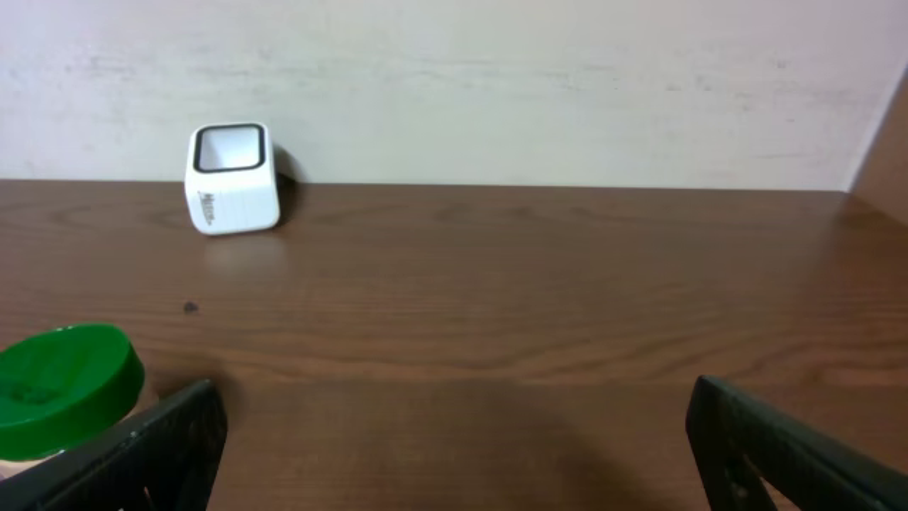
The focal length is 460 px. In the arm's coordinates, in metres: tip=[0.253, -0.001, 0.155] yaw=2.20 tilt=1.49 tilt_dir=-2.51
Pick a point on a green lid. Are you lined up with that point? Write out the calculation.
Green lid: at (71, 371)
Spot straight below the gripper: below the image
Offset right in the image ≈ -0.175 m
Offset up in the image ≈ 0.089 m
Image right, in the arm's axes = (cos(yaw), sin(yaw)) = (cos(2.20), sin(2.20)) = (-0.589, 0.808)
Image up, in the arm's axes = (-sin(yaw), cos(yaw)) = (-0.808, -0.589)
Move = offset right × image right + offset up × image up = -0.175 × (-0.589, 0.808) + 0.089 × (-0.808, -0.589) = (0.031, -0.194) m
Goal = tip + move = (0.253, -0.001) + (0.031, -0.194) = (0.284, -0.195) m
Distance to move = √(0.031² + (-0.194)²) = 0.196 m
Lined up (within 0.02 m)? 0.196 ≥ 0.02, so no
